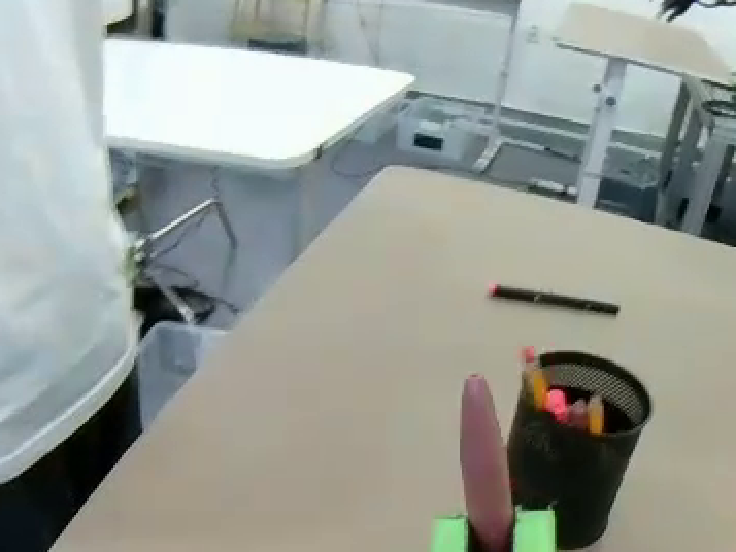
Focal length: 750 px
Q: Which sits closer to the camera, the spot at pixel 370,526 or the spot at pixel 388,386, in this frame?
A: the spot at pixel 370,526
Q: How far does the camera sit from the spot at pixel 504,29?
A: about 160.7 inches
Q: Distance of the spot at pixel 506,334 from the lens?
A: about 25.9 inches
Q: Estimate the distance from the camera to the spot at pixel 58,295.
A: about 23.3 inches
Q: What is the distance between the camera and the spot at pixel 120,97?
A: about 47.4 inches
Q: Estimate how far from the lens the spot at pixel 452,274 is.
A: about 29.3 inches
